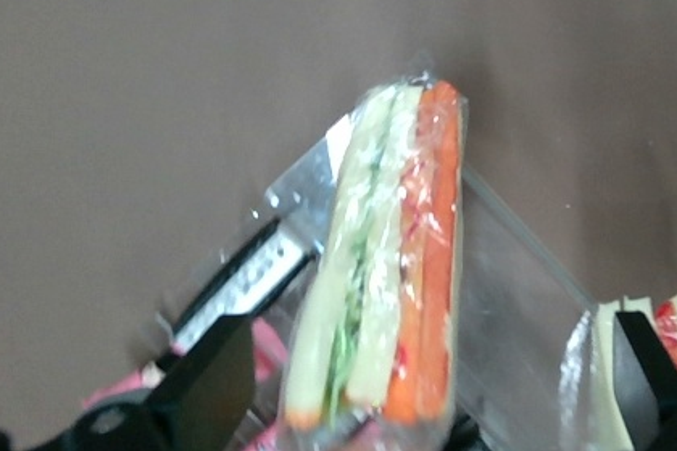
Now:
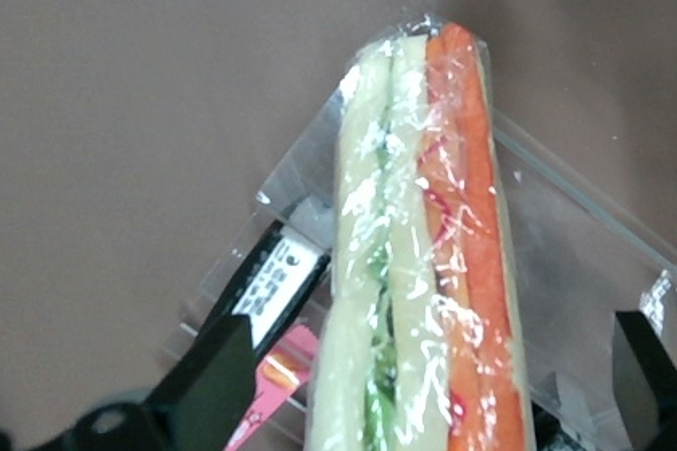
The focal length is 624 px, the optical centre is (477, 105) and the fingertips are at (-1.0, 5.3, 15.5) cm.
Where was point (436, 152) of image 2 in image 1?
[415, 171]
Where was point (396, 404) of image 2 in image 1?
[357, 341]
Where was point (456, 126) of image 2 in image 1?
[434, 156]
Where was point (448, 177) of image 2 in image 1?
[422, 191]
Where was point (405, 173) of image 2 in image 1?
[390, 182]
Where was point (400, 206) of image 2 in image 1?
[383, 205]
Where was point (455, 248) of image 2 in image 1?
[418, 243]
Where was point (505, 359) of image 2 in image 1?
[442, 327]
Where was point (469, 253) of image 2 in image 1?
[428, 248]
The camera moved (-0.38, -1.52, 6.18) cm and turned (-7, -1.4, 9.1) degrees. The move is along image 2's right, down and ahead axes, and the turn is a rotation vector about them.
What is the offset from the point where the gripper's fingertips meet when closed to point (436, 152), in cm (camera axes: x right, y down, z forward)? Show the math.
Match in image 1: (415, 171)
Lens distortion: small
Corrected for the turn = (415, 171) rotated by (7, 1.4, -9.1) degrees = (436, 102)
Parallax in y = 102 - 152 = -50 px
Pixels from centre = 102 - 105 = -3 px
Depth = (focal length × move down - pixels from centre × move ahead) / parallax = (624 × (-1.52) - (-3) × 6.18) / (-50) = (-948.48 - (-18.54)) / (-50) = -929.94 / (-50) = 18.6 cm
Right of the camera = (x - centre x) × depth / focal length = (436 - 477) × 18.6 / 624 = -1.2 cm
Down from the camera = (y - centre y) × depth / focal length = (152 - 105) × 18.6 / 624 = 1.4 cm
From the fingertips = (right, down, depth) - fingertips = (-1.2, 1.4, 18.6) - (-1.0, 5.3, 15.5) = (-0.2, -3.9, 3.1) cm
Between the fingers? no
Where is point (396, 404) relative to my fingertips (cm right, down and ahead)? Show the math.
Match in image 1: (357, 341)
Lens distortion: small
Corrected for the turn = (357, 341) rotated by (7, 1.4, -9.1) degrees = (408, 271)
Parallax in y = 271 - 404 = -133 px
Pixels from centre = 271 - 105 = 166 px
Depth = (focal length × move down - pixels from centre × move ahead) / parallax = (624 × (-1.52) - 166 × 6.18) / (-133) = (-948.48 - 1025.88) / (-133) = -1974.36 / (-133) = 14.8 cm
Right of the camera = (x - centre x) × depth / focal length = (396 - 477) × 14.8 / 624 = -1.9 cm
Down from the camera = (y - centre y) × depth / focal length = (404 - 105) × 14.8 / 624 = 7.1 cm
From the fingertips = (right, down, depth) - fingertips = (-1.9, 7.1, 14.8) - (-1.0, 5.3, 15.5) = (-0.9, 1.8, -0.7) cm
Between the fingers? maybe
